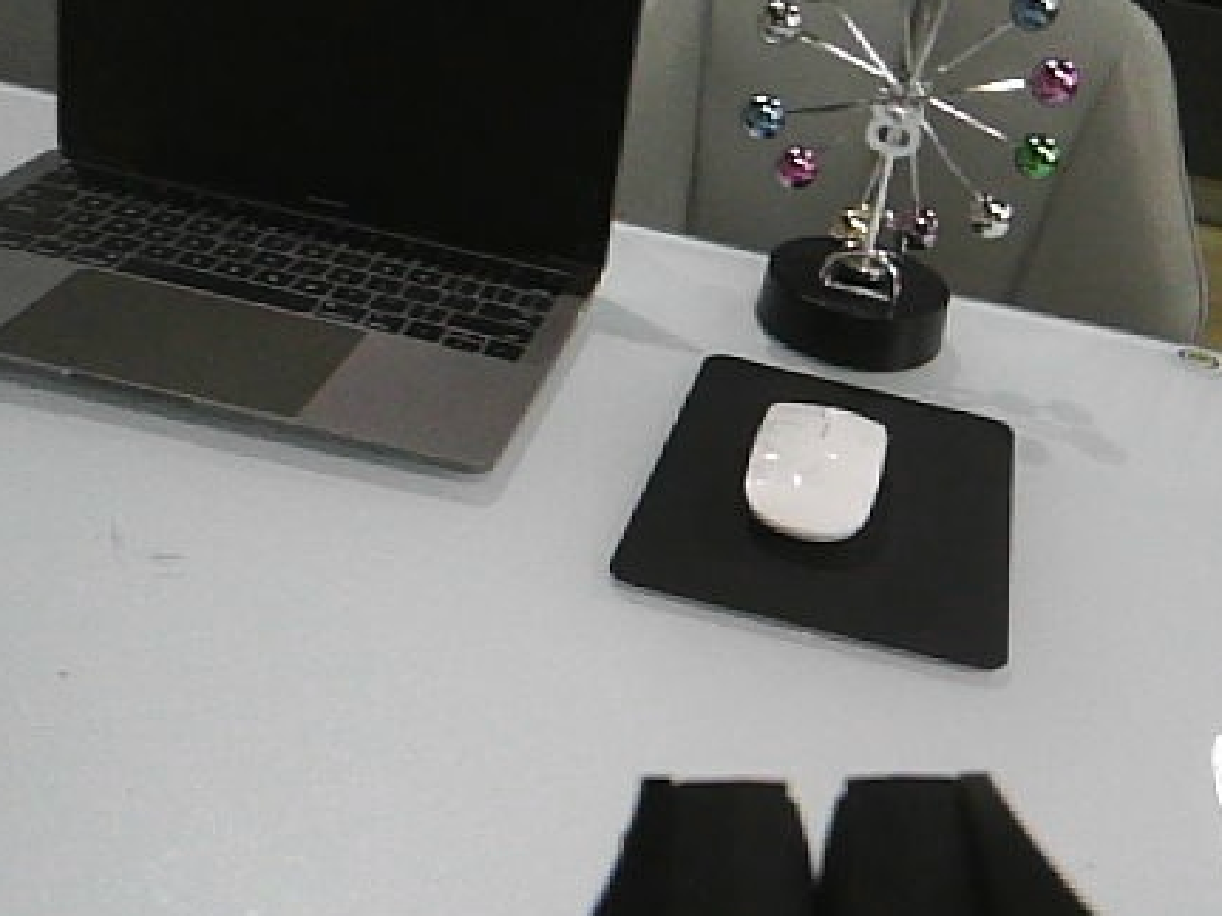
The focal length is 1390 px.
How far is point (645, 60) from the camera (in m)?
0.92
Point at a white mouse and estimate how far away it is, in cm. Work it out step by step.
Position in the image: (817, 455)
Edges: (749, 455), (878, 488)
Size in the image = √((878 − 749)² + (488 − 455)²) = 133 px
Real size ≈ 5.8 cm
Distance from the camera = focal length × real size ÷ size in the image = 1390 × 5.8 ÷ 133 = 60.6 cm
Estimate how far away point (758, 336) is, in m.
0.76
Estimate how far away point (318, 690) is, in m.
0.48
